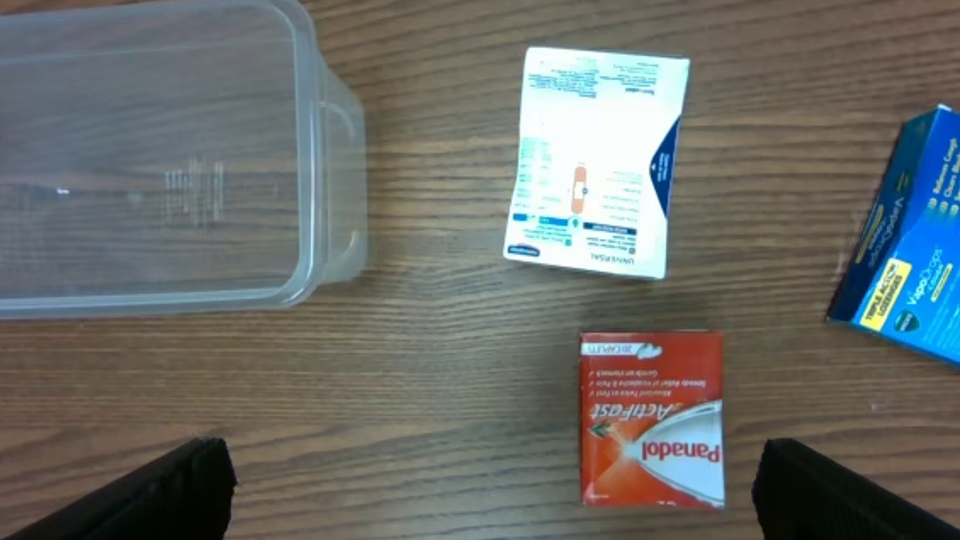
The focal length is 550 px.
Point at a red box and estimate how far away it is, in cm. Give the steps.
Position in the image: (651, 372)
Endpoints: (651, 334), (653, 503)
Apparent size = sqrt((653 - 651)^2 + (503 - 334)^2) = 169 px
Real size ≈ 8.4 cm
Depth = focal length * real size / apparent size = 550 * 8.4 / 169 = 27.3 cm
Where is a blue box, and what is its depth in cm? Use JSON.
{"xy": [938, 284], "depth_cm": 25.7}
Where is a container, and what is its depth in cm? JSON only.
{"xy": [157, 119], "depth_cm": 34.2}
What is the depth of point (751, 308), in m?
0.298
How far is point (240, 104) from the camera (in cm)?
33.5
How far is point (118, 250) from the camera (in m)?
0.345
